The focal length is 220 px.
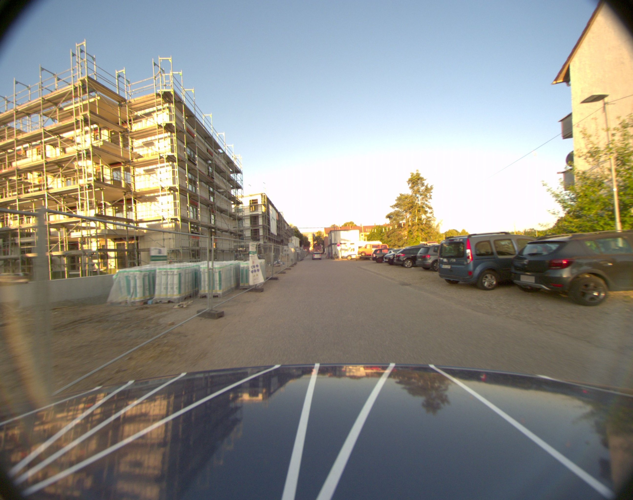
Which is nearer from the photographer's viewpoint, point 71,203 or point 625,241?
point 625,241

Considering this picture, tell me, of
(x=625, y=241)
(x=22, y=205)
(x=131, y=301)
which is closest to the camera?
(x=625, y=241)

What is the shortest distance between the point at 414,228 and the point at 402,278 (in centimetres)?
4849

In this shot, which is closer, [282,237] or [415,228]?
[415,228]

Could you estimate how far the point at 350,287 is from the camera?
9781mm

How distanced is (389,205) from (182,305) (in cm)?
6473

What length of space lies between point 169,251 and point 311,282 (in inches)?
370

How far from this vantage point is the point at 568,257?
5.03 meters

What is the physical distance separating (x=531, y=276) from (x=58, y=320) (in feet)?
41.3

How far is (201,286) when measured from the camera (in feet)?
25.1

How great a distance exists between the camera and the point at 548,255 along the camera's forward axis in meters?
5.88

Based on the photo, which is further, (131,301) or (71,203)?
(71,203)

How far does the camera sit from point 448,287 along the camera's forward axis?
8469mm

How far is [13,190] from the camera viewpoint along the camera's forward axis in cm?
1854

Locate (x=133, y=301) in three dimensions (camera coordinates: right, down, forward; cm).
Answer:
(-557, 149, 672)

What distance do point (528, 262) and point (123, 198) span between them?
20457 mm

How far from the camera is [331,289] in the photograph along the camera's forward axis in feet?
30.8

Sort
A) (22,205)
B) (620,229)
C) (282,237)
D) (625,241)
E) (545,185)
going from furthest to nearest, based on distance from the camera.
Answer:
(282,237), (22,205), (545,185), (620,229), (625,241)

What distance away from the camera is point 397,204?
204 ft

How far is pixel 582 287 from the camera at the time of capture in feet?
15.9

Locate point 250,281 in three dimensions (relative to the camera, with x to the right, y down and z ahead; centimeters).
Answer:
(-247, 108, 821)

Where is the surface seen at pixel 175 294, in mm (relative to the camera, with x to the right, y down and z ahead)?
(-4464, 1325, 6989)

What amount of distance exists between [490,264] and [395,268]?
945 centimetres
